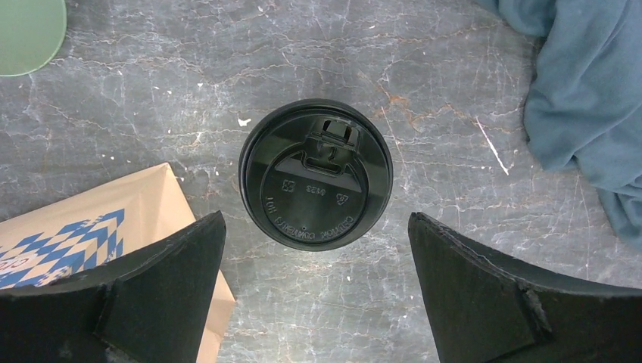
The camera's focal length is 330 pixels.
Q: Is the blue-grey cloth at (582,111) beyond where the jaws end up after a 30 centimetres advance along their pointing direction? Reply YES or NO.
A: NO
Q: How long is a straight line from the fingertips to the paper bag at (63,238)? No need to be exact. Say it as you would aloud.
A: fourteen centimetres
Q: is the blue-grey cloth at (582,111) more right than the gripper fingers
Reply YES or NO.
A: YES
